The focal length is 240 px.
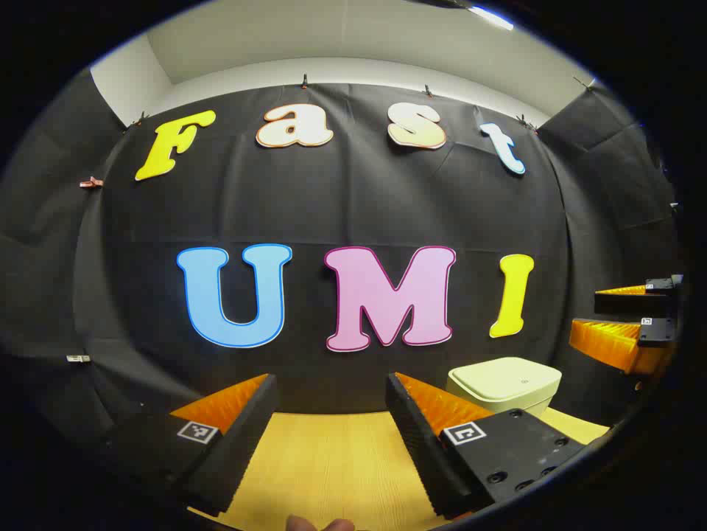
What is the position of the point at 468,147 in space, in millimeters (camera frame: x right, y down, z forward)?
(408, -466, 655)

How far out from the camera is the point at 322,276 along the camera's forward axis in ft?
1.862

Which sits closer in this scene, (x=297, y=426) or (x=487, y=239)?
(x=297, y=426)

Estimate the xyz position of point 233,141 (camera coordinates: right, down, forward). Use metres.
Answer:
(-0.348, -0.433, 0.552)

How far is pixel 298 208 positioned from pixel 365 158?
0.250 meters

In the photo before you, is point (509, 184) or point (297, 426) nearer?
point (297, 426)

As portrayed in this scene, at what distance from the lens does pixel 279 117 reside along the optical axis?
0.576 m

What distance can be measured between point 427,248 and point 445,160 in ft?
1.116

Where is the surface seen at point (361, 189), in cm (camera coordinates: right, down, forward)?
(2.3, -22.9, 59.4)

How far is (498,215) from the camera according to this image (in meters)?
0.651

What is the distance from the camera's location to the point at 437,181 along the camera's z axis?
24.69 inches

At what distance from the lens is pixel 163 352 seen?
0.484m

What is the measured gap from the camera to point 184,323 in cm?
50.3

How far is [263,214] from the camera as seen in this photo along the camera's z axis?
1.817ft

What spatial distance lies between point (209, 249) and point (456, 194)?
0.713 metres

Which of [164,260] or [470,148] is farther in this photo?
[470,148]

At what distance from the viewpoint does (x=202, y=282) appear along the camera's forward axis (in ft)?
1.687

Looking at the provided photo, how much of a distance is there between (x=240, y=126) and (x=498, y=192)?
87.3 centimetres

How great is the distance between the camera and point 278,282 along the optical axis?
547 mm

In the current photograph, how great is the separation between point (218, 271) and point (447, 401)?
1.911 ft

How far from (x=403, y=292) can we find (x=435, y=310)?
113 millimetres
